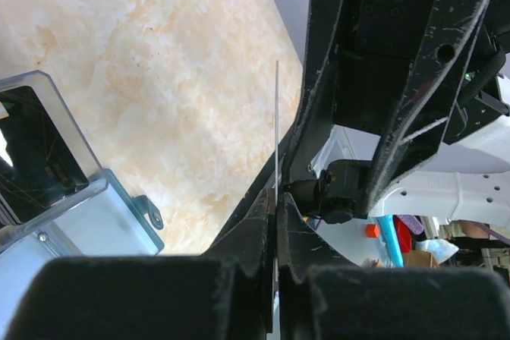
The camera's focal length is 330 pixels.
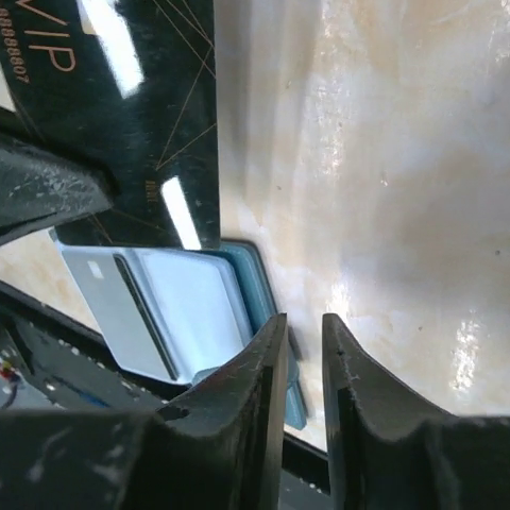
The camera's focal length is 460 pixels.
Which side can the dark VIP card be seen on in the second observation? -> left
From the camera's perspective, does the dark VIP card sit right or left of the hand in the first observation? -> left
